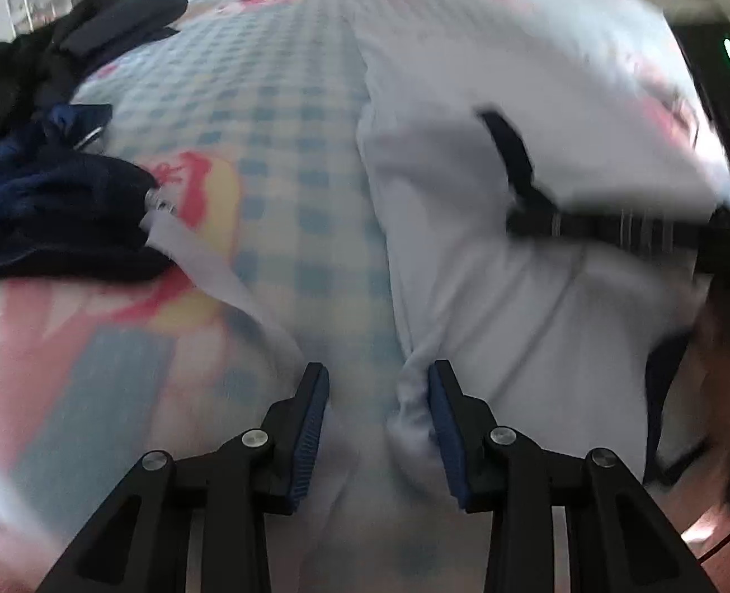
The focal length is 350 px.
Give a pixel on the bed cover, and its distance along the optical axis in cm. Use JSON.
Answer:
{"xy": [283, 98], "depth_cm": 19.4}

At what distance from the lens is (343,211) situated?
146 mm

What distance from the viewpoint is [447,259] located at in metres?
0.13

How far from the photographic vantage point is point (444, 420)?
0.09 meters

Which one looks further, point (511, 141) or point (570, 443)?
point (511, 141)

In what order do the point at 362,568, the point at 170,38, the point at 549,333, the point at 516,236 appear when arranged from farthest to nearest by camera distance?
1. the point at 170,38
2. the point at 516,236
3. the point at 549,333
4. the point at 362,568

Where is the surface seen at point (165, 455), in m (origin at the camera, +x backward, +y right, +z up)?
(-0.067, -0.048, -0.039)

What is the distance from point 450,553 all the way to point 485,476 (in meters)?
0.04

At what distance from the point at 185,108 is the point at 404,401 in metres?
0.23

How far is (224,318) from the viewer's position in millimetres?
108

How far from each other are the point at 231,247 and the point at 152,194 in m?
0.05

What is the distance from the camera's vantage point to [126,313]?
9.5cm

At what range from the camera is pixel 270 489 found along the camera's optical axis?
65mm

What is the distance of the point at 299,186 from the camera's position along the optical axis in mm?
152

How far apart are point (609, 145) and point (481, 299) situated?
0.686 ft

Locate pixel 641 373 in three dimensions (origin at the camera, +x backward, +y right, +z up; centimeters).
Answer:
(-11.2, 12.0, -3.5)

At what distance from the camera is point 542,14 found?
0.50 meters

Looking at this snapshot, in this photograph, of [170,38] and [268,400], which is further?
[170,38]
